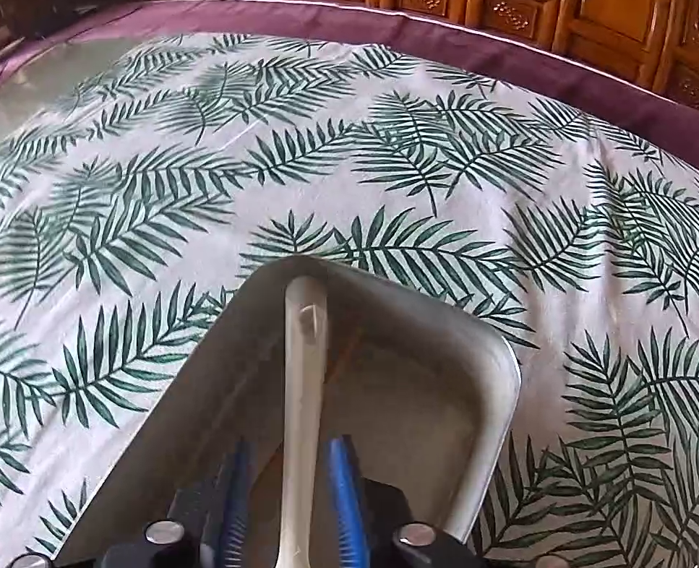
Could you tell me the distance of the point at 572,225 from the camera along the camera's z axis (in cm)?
30.7

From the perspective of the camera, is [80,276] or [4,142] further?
[4,142]

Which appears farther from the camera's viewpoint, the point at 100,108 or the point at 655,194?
the point at 100,108

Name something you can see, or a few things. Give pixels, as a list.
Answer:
- metal tray (492,431)
- white spoon (297,546)

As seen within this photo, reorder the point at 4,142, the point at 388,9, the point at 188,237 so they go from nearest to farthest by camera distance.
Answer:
the point at 188,237 → the point at 4,142 → the point at 388,9

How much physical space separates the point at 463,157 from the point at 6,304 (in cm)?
36.2

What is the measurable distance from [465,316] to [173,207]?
21.9cm

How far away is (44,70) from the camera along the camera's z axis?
0.540m

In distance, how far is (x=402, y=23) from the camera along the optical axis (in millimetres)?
889

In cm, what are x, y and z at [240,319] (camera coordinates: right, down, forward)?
(-4.7, 1.5, 18.7)

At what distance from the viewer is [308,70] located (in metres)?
0.452

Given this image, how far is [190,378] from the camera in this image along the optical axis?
165 millimetres

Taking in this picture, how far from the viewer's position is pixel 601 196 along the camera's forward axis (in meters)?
0.331

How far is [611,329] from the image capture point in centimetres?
24.7

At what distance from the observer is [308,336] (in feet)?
0.523

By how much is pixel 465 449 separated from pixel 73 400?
0.207 meters

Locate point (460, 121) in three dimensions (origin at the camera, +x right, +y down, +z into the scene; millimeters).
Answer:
(107, -153, 391)

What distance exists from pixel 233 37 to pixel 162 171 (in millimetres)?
314
